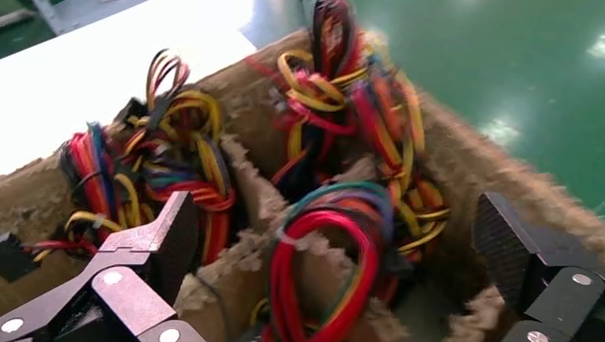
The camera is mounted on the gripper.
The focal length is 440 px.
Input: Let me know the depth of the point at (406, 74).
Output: Close to 1674 millimetres.
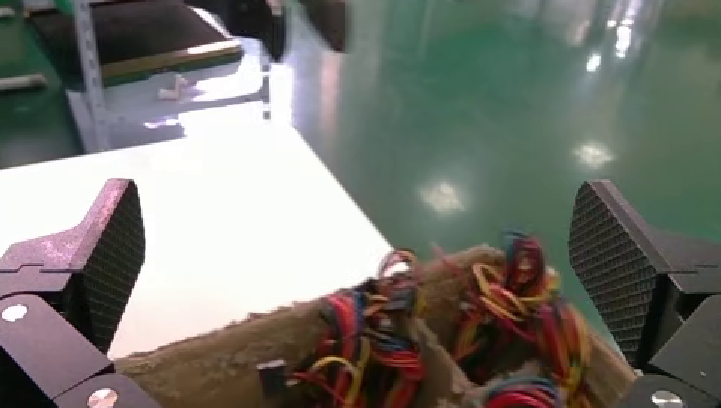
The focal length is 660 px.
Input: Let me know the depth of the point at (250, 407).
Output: Close to 450 millimetres.
